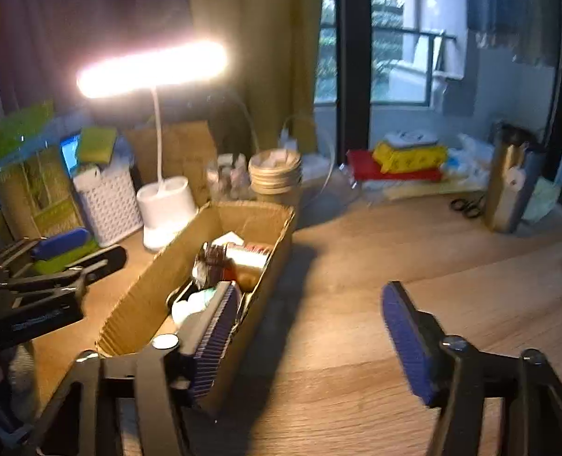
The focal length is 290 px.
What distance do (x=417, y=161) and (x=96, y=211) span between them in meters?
0.565

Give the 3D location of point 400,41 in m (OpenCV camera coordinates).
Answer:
(0.968, -1.555, 1.870)

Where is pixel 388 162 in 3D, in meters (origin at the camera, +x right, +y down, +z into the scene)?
(0.193, -0.118, 0.484)

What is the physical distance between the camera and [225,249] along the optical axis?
1.040 feet

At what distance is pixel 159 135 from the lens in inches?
14.99

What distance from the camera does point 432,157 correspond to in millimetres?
471

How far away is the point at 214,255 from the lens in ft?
0.990

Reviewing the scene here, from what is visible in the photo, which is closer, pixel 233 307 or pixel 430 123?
pixel 233 307

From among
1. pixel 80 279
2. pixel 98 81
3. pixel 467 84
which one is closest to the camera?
pixel 80 279

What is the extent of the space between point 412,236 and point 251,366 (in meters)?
0.293

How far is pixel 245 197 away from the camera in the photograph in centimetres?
44.0

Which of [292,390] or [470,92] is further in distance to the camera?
[470,92]

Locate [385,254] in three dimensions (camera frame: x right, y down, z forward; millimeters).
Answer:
(143, 38, 378)

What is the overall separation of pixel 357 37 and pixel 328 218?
1.359 feet

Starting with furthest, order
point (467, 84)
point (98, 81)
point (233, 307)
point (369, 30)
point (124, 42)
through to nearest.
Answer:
1. point (467, 84)
2. point (369, 30)
3. point (124, 42)
4. point (98, 81)
5. point (233, 307)

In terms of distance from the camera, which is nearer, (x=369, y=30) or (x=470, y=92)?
(x=369, y=30)

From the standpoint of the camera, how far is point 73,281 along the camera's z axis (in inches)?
5.63

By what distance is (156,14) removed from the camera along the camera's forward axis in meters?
0.368

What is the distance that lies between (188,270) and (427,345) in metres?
0.323

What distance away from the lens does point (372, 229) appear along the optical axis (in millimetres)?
425

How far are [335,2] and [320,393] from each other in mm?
717

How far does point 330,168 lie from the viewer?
579 mm

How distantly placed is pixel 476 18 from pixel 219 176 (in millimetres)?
1713
